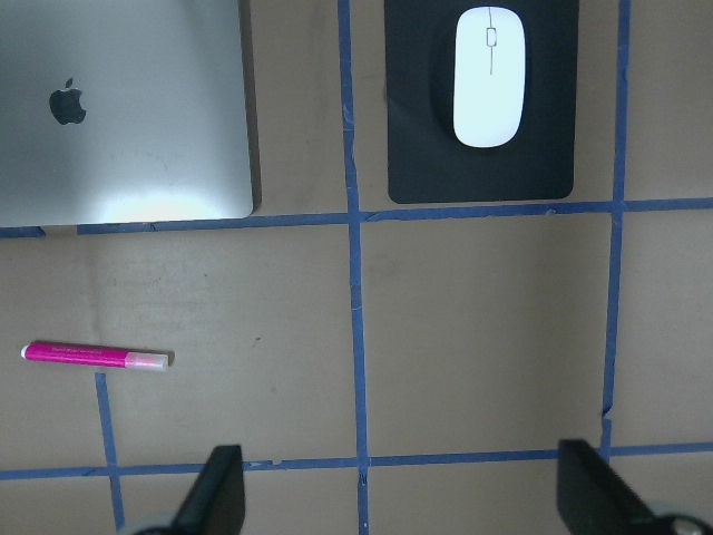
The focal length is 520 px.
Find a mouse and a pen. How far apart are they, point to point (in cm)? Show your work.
Mouse: pixel (489, 76), depth: about 42.7 cm
Pen: pixel (96, 357), depth: about 48.1 cm
Offset in the image plane: about 42.6 cm
Depth offset = 48.1 - 42.7 = 5.4 cm
Total distance = sqrt(offset in the image plane^2 + depth offset^2) = sqrt(42.6^2 + 5.4^2) = 42.9 cm
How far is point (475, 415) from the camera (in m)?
0.50
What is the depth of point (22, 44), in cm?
43.2
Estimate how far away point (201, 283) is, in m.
0.48
